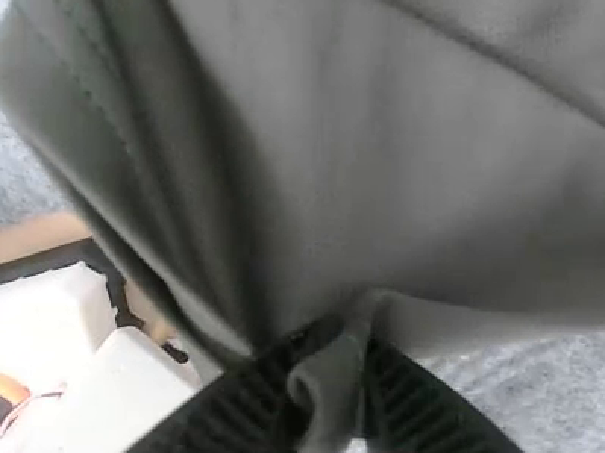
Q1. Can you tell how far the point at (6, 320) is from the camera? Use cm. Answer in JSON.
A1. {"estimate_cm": 24.0}

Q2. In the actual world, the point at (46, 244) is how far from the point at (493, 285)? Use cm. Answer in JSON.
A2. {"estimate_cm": 15.0}

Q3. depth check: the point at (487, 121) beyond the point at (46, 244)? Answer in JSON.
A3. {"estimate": false}

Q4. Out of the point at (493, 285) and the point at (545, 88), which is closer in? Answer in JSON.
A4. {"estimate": "point at (545, 88)"}

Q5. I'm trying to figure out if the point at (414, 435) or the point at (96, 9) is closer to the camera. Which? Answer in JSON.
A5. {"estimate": "point at (414, 435)"}

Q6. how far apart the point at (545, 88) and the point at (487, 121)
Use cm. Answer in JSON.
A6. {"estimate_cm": 1.4}

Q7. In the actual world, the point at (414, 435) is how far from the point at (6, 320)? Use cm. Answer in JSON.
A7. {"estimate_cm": 18.0}

